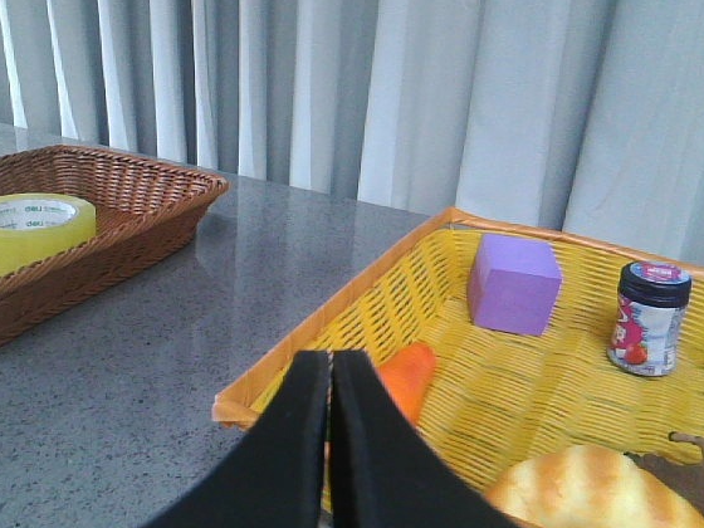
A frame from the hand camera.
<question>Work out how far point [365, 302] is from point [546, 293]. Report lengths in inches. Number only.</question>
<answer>6.3</answer>
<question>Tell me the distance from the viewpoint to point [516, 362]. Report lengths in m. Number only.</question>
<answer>0.490</answer>
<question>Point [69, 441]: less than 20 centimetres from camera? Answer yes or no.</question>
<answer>No.</answer>
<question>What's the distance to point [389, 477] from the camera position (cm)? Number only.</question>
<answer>7.2</answer>
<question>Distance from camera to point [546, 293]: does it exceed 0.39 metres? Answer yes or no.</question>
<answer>Yes.</answer>
